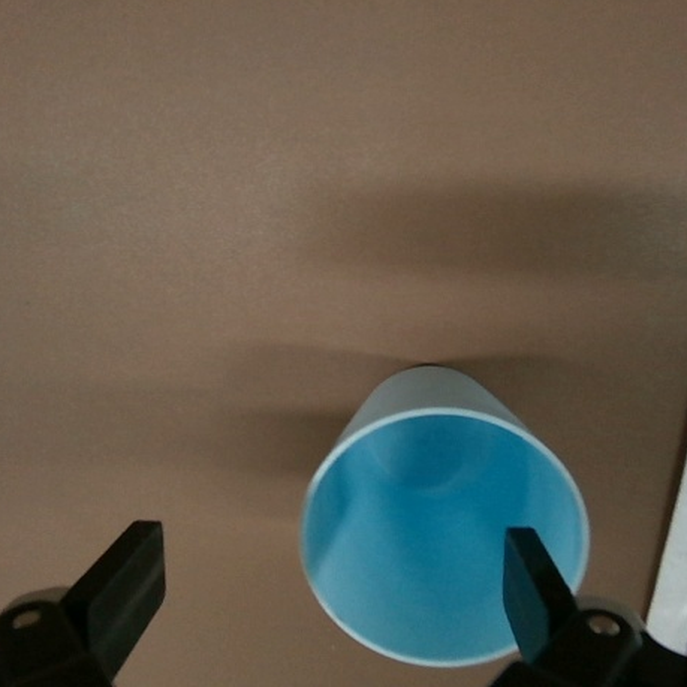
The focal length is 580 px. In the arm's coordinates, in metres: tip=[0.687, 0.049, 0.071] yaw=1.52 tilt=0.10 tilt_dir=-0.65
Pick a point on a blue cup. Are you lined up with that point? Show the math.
Blue cup: pixel (418, 493)
Spot straight below the gripper: (345, 503)
Error right in the picture ≈ 0.025 m
Error up in the picture ≈ -0.016 m
Picture right, in the arm's axes = (cos(yaw), sin(yaw)) = (cos(1.52), sin(1.52)) = (0.051, 0.999)
Picture up, in the arm's axes = (-sin(yaw), cos(yaw)) = (-0.999, 0.051)
Move = error right * picture right + error up * picture up = 0.025 * (0.051, 0.999) + (-0.016) * (-0.999, 0.051) = (0.017, 0.024) m
New position = tip + move = (0.687, 0.049) + (0.017, 0.024) = (0.704, 0.073) m
Length of the move = sqrt(0.017^2 + 0.024^2) = 0.029 m
Lined up (within 0.02 m)? 0.029 >= 0.02, so no
